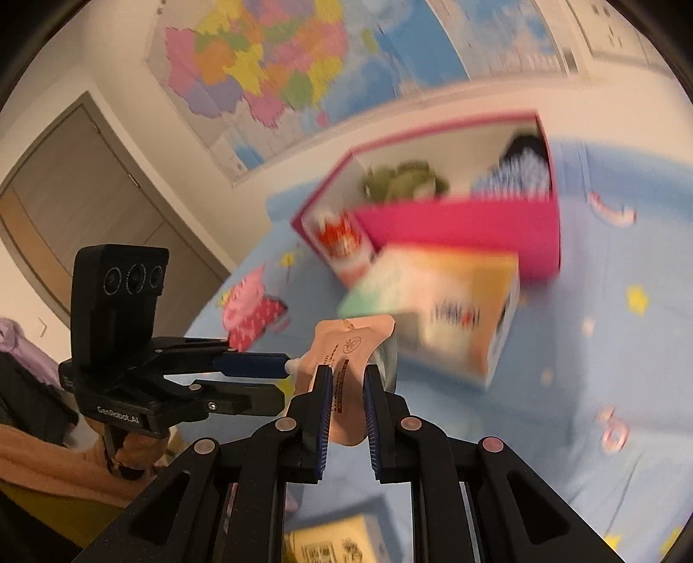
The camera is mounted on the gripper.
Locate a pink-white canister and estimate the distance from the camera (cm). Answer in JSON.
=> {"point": [342, 247], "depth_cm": 22.8}
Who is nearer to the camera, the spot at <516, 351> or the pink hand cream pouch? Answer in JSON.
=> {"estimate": "pink hand cream pouch"}
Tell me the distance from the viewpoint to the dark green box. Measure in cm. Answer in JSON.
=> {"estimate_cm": null}
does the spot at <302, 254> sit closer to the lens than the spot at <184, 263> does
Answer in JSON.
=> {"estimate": true}
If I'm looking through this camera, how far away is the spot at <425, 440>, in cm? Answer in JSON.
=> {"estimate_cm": 6.9}
